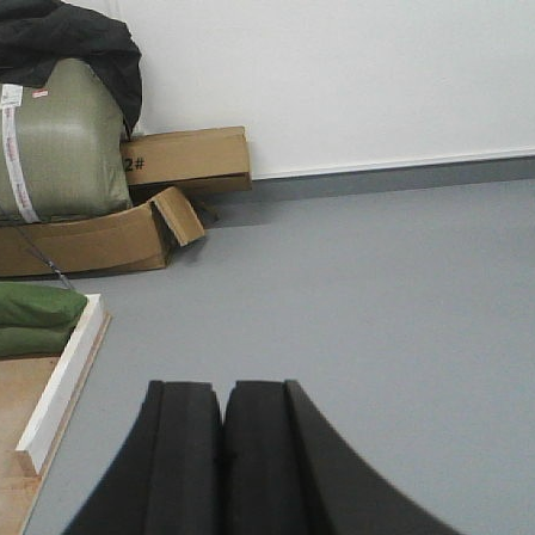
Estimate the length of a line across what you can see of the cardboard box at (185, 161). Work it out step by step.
Actual size: about 25.5 cm
Opposite edges: (183, 131), (188, 194)
Apparent size = sqrt((188 - 183)^2 + (194 - 131)^2) = 63 px
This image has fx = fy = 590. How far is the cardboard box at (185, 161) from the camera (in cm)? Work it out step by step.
Depth = focal length * actual size / apparent size = 590 * 25.5 / 63 = 238.8 cm
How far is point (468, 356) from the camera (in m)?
1.525
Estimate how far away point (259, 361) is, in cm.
160.3
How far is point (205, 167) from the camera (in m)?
2.215
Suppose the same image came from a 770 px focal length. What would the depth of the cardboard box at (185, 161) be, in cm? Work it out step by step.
Depth = focal length * actual size / apparent size = 770 * 25.5 / 63 = 311.7 cm
